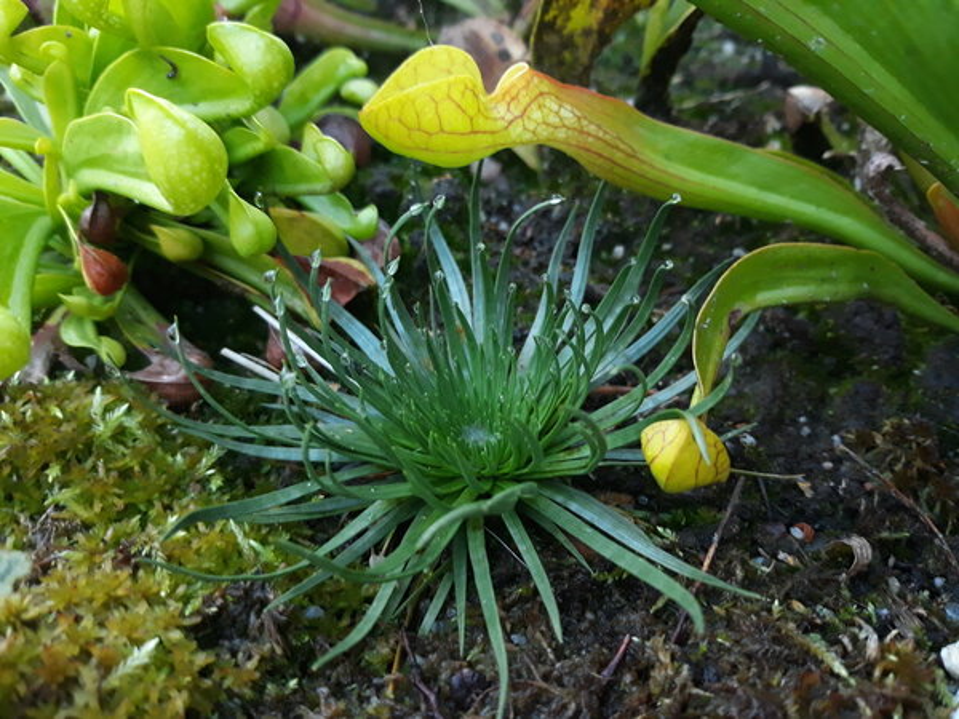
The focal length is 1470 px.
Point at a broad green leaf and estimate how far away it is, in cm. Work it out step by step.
Position in the image: (173, 83)
Edge pixels: (99, 77), (251, 93)
Span in the image = √((251 − 99)² + (93 − 77)²) = 153 px
Actual span ≈ 3.0 cm
Distance = focal length × actual span / span in the image = 1470 × 3.0 / 153 = 28.8 cm
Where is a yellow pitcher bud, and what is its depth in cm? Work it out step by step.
Position in the image: (683, 456)
Edge pixels: (640, 438), (728, 475)
Span in the image = √((728 − 640)² + (475 − 438)²) = 95 px
Actual span ≈ 1.6 cm
Distance = focal length × actual span / span in the image = 1470 × 1.6 / 95 = 24.8 cm
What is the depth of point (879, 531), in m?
0.27
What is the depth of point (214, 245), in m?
0.30
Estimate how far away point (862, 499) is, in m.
0.28
